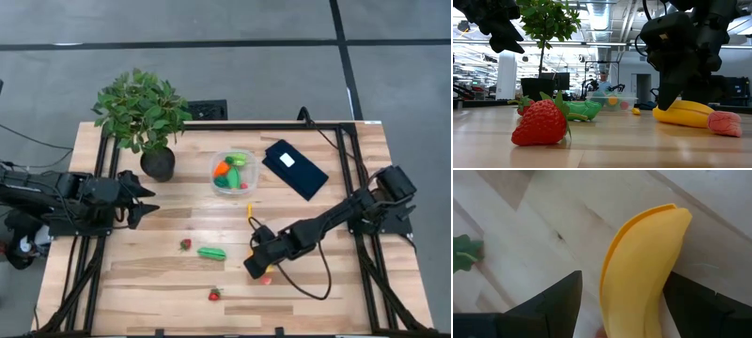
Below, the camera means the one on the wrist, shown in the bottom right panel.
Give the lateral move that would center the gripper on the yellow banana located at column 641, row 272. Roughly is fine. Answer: 7 millimeters right
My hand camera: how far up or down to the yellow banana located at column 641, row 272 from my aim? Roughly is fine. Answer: 13 millimeters up
